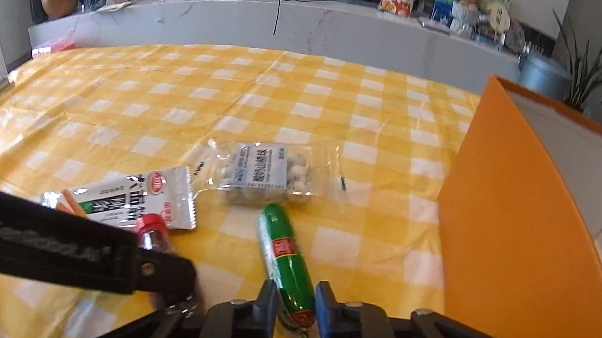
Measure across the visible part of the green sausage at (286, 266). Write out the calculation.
Actual span ≈ 2.0 cm
Endpoints: (267, 273), (304, 260)
Apparent span = √((304 - 267)² + (273 - 260)²) = 39 px
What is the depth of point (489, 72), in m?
1.178
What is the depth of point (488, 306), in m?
0.131
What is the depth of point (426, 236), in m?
0.222
